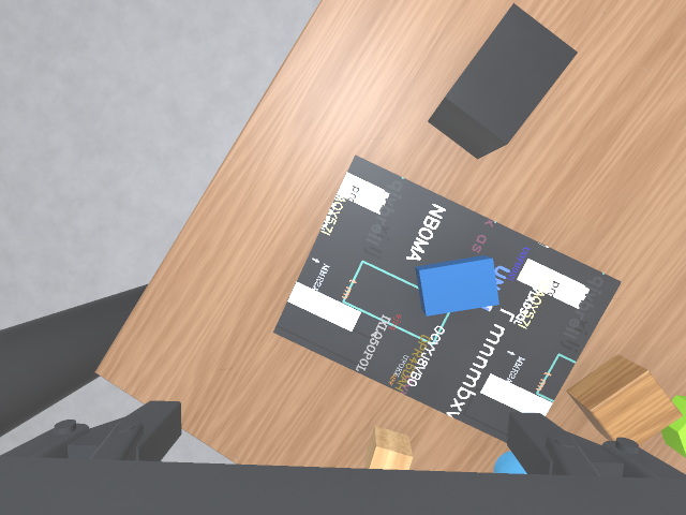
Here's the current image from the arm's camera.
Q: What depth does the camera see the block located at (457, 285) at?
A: 9.9 inches
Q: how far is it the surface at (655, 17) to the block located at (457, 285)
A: 8.9 inches
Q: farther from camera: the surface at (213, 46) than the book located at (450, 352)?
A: Yes
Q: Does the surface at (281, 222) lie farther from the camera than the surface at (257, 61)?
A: No
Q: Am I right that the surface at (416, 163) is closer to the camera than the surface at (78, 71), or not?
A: Yes
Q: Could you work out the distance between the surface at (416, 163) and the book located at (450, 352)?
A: 5.4 inches
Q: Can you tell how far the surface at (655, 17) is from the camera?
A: 10.2 inches
